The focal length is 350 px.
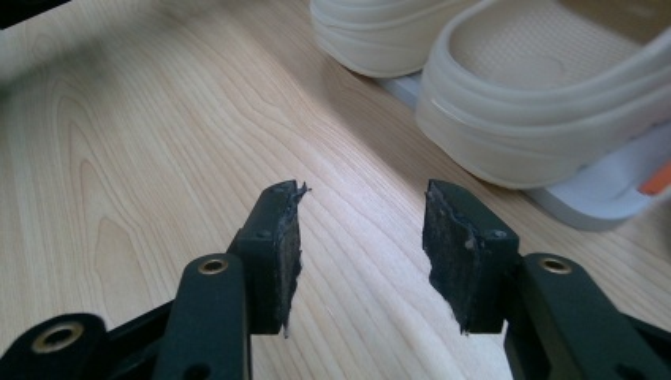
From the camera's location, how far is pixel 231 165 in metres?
0.22

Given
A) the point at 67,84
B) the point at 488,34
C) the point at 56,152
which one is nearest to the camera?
the point at 488,34

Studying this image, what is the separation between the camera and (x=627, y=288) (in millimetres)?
148

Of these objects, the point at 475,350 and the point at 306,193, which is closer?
the point at 475,350

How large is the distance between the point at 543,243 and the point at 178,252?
0.19 metres

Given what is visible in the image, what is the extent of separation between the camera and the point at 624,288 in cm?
14.8

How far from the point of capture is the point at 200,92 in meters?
0.26

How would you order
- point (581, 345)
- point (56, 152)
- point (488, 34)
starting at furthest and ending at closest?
point (56, 152), point (488, 34), point (581, 345)

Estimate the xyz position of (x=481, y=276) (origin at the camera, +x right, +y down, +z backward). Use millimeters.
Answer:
(32, 19, -74)

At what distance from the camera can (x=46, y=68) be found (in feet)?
1.02

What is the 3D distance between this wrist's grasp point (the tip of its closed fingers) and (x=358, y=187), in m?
0.08

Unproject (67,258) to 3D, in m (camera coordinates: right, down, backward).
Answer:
(-0.154, 0.040, -0.196)

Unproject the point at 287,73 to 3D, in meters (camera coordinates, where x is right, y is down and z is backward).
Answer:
(-0.036, -0.087, -0.259)

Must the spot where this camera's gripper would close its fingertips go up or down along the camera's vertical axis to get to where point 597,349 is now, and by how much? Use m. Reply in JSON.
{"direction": "down", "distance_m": 0.017}

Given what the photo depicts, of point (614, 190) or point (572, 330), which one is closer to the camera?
point (572, 330)

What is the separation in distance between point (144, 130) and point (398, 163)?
18.2 cm

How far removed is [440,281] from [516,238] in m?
0.03

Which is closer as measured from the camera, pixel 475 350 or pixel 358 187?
pixel 475 350

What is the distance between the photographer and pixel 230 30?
302 millimetres

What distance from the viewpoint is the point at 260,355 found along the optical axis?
15.3 centimetres

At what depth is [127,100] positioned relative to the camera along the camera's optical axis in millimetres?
268

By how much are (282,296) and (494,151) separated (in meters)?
0.11

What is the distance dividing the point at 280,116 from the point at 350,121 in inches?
1.91

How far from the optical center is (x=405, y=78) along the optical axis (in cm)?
22.0

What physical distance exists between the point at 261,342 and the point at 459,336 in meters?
0.09

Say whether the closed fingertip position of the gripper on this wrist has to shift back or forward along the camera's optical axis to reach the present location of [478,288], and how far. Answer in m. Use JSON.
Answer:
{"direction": "back", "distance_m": 0.037}

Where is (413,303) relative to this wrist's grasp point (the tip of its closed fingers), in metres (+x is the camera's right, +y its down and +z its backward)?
(0.027, 0.045, -0.045)
